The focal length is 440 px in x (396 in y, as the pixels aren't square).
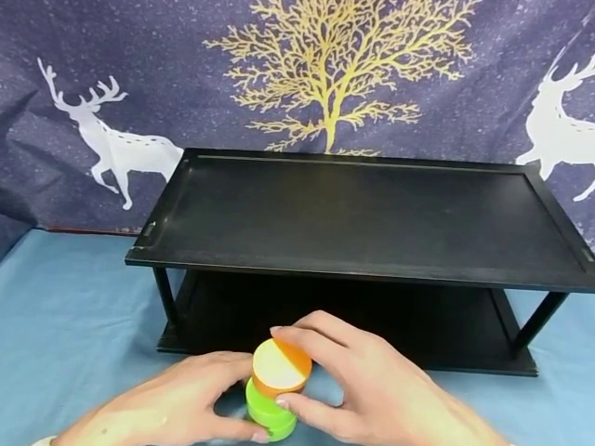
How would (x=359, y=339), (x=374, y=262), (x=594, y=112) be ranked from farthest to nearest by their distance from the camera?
1. (x=594, y=112)
2. (x=374, y=262)
3. (x=359, y=339)

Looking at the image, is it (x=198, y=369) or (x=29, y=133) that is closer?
(x=198, y=369)

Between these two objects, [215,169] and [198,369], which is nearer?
[198,369]

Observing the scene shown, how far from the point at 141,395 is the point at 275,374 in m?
0.12

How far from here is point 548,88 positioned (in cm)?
52.1

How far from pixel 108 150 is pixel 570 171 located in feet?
2.09

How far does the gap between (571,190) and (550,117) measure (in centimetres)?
13.4

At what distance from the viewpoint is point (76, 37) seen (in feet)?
1.51

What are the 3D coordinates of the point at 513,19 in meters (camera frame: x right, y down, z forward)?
(0.216, -0.227, 0.428)

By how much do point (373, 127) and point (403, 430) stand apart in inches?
14.58

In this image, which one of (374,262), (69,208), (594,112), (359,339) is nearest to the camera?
(359,339)

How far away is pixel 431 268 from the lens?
42.2 centimetres

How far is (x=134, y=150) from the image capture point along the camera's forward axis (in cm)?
60.3

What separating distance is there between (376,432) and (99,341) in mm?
375

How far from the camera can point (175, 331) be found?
56.2cm

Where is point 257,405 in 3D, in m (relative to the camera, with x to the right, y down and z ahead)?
(-0.039, 0.196, 0.431)

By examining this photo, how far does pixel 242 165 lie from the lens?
56.3cm

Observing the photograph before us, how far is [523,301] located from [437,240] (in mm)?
244

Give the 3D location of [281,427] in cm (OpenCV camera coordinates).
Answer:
(-1.6, 22.9, 44.9)

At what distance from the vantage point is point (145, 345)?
552 millimetres

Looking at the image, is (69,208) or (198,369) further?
(69,208)

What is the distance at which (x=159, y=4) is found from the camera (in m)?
0.41

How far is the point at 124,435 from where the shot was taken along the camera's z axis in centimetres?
37.2
